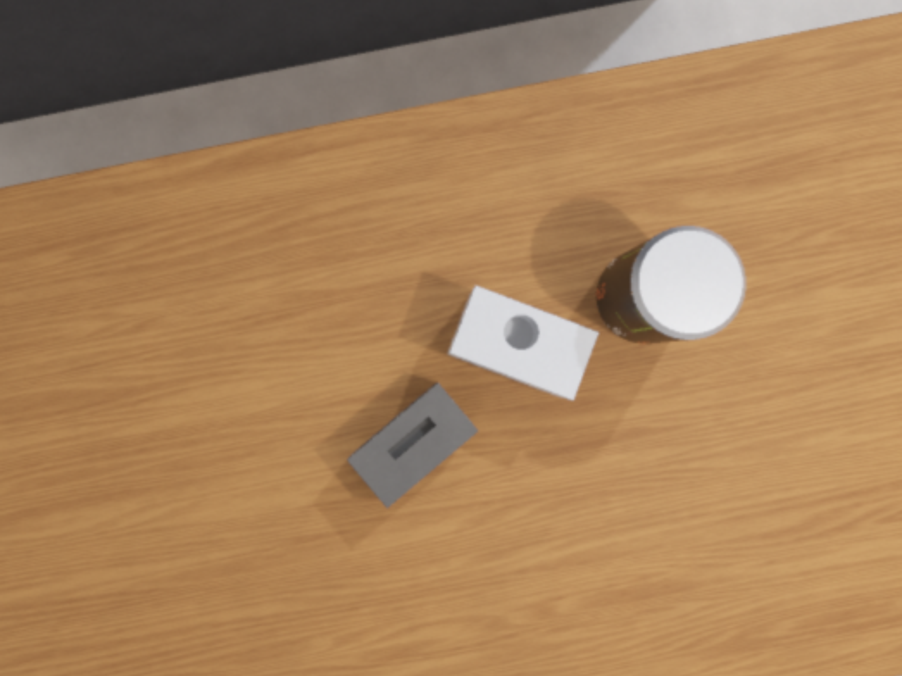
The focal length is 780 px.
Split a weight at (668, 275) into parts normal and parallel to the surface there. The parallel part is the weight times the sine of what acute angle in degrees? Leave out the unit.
0
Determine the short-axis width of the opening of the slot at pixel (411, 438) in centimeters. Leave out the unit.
0.9
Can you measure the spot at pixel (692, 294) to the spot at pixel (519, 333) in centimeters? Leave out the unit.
12.9
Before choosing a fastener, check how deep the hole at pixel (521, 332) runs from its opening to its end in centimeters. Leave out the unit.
3.0
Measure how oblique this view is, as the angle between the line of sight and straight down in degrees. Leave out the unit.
3
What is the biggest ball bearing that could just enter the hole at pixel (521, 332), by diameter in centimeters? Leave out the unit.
2.5
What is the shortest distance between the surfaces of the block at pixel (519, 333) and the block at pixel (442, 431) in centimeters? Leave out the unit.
2.3
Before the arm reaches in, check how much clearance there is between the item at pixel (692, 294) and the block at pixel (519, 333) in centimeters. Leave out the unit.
2.0
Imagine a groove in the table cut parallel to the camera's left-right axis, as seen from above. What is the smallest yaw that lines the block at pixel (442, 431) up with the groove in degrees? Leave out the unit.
40
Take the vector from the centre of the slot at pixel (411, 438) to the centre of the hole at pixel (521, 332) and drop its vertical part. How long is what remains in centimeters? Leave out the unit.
10.9
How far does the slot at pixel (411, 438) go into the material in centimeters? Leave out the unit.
1.0
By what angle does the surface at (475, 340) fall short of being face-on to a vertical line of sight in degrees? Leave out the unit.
0
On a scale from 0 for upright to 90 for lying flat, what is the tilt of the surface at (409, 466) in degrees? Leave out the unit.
89
